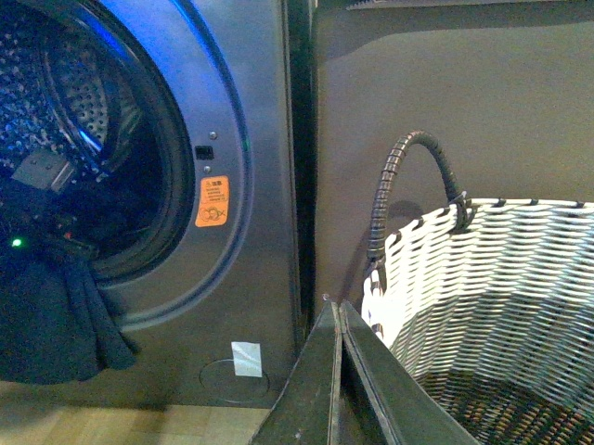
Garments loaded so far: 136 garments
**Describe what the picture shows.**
A gripper's pointed tip reaches toward a black and white woven basket with a dark looped handle, in front of grey front-loading machines, with dark cloth hanging out of an open round door on the left.

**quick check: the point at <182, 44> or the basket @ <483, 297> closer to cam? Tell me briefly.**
It's the point at <182, 44>.

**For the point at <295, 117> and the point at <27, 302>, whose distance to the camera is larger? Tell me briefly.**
The more distant is the point at <27, 302>.

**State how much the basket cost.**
Can't tell from the photo

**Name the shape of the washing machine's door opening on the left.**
Round

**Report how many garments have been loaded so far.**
136 garments

